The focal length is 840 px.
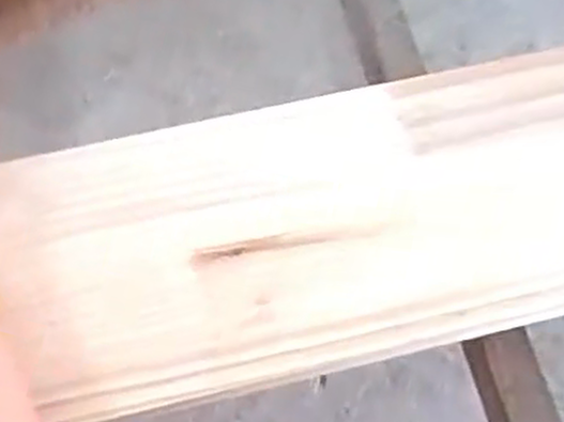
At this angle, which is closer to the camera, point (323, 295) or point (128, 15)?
point (323, 295)

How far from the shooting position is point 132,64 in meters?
0.578

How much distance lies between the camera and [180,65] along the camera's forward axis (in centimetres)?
58.7

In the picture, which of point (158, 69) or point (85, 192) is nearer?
point (85, 192)

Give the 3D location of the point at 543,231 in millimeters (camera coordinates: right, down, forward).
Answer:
(111, 9, 369)

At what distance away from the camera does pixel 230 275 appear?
34.0 centimetres

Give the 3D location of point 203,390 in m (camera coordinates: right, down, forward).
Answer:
(-0.030, 0.069, 0.319)

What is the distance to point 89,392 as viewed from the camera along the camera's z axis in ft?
1.015

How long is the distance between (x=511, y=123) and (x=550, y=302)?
89 mm

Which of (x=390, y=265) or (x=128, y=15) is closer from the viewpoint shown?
(x=390, y=265)

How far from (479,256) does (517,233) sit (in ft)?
0.073

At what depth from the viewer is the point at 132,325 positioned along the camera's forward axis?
0.326 metres

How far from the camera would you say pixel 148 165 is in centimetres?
36.3

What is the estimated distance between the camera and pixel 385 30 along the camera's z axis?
473 mm

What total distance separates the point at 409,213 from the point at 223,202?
8.0cm

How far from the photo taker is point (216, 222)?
1.152 feet

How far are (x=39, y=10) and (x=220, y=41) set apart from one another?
0.127 meters

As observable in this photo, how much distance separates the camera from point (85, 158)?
1.190ft

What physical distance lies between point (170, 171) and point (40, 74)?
240 millimetres

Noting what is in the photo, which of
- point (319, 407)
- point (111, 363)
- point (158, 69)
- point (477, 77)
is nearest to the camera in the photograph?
point (111, 363)

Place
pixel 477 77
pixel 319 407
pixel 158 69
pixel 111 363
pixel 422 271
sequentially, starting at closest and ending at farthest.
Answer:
pixel 111 363 < pixel 422 271 < pixel 477 77 < pixel 319 407 < pixel 158 69

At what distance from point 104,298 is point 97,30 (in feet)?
0.985

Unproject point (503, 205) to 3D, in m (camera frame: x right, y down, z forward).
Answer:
(0.095, -0.002, 0.371)
